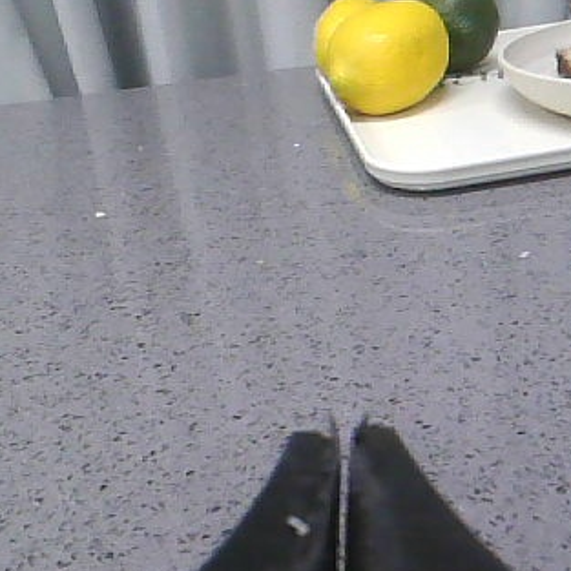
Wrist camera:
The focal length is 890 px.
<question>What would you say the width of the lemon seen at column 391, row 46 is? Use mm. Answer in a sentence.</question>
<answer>Measured across, the lemon seen at column 391, row 46 comes to 71 millimeters.</answer>
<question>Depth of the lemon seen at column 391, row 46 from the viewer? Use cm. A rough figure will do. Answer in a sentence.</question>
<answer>Measured from the camera, the lemon seen at column 391, row 46 is 50 centimeters away.</answer>
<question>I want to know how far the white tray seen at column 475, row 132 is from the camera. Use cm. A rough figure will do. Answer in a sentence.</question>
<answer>The range from the camera to the white tray seen at column 475, row 132 is 49 centimeters.</answer>
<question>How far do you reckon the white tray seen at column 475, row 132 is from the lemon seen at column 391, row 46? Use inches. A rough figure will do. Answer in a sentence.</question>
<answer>Taking depth into account, the white tray seen at column 475, row 132 and the lemon seen at column 391, row 46 are 3 inches apart.</answer>
